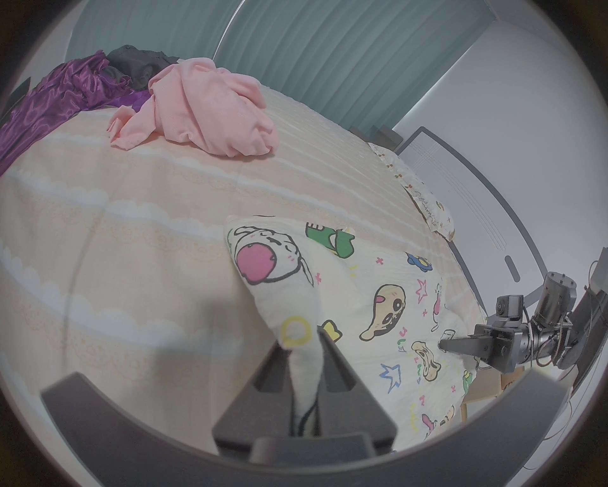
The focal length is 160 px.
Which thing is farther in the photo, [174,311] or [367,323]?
[367,323]

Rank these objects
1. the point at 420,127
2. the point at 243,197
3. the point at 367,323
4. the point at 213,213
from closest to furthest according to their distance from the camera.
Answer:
the point at 367,323
the point at 213,213
the point at 243,197
the point at 420,127

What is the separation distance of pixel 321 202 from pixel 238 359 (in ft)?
0.635

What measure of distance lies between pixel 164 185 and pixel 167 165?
0.098 ft

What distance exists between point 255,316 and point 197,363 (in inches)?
1.75

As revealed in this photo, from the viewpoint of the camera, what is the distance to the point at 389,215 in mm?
356

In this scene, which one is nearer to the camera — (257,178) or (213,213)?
(213,213)

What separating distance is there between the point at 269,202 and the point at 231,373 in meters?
0.146

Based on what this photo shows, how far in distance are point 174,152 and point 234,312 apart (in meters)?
0.175

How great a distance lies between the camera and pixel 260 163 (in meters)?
0.198

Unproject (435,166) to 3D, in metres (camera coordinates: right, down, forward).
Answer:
(0.984, -0.571, 0.937)

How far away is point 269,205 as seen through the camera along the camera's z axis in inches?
6.38

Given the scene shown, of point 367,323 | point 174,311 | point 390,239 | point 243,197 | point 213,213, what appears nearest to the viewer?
point 174,311

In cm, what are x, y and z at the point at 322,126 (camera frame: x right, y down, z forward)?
(8.1, -49.5, 60.2)

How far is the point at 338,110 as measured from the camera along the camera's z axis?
1.175 metres

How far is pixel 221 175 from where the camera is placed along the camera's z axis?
0.151m

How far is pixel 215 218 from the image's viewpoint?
0.122m

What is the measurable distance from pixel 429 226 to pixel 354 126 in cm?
129.6

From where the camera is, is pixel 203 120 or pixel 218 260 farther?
pixel 203 120

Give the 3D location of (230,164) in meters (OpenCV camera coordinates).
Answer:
(-0.083, -0.090, 0.167)

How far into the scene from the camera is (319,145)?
0.381 m

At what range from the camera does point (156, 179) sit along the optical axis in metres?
0.108

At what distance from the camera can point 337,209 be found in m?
0.228
